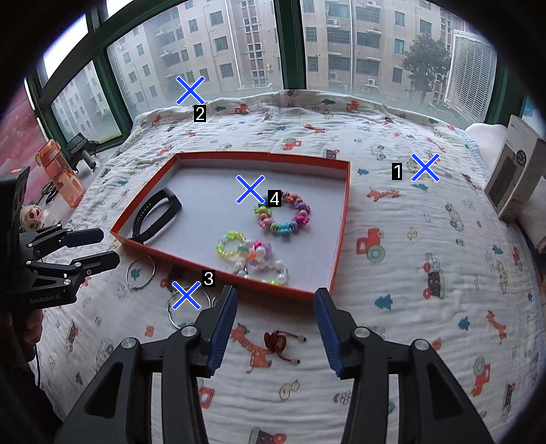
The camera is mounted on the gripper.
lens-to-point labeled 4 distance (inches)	11.3
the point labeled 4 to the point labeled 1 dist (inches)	12.0
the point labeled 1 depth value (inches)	11.2
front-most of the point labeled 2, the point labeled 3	point labeled 3
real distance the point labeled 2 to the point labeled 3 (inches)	22.9
